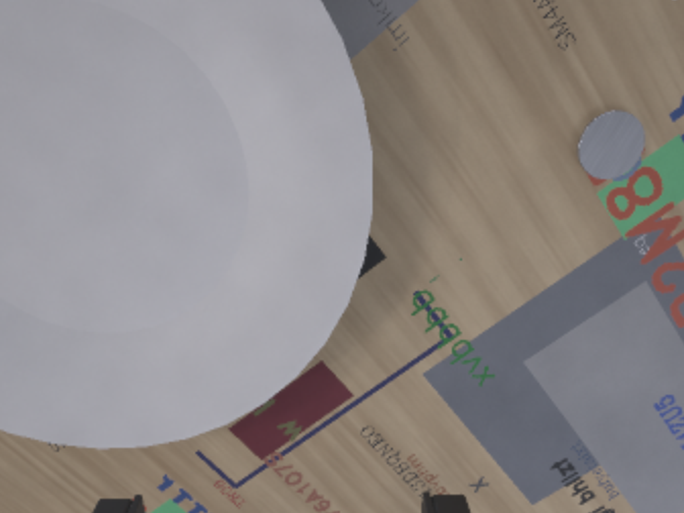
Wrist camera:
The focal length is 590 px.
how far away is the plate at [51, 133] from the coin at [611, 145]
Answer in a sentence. The distance is about 20.6cm.
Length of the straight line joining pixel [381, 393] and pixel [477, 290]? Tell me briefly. 6.2cm
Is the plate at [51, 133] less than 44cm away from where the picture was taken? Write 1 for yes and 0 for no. 1
